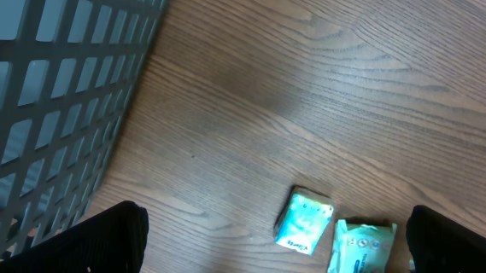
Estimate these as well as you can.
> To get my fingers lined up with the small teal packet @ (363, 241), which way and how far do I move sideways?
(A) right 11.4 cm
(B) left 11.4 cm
A
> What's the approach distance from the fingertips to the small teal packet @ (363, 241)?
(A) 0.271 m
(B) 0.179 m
B
